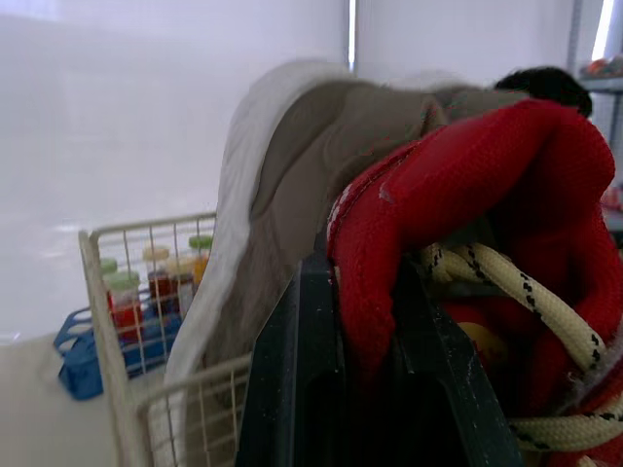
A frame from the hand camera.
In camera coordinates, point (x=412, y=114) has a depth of 13.5 cm.
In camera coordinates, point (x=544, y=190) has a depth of 7.2 cm.
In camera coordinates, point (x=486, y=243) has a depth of 8.5 cm.
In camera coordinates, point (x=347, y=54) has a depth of 96.3 cm.
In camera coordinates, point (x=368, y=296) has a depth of 6.1 cm.
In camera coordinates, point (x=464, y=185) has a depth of 6.2 cm.
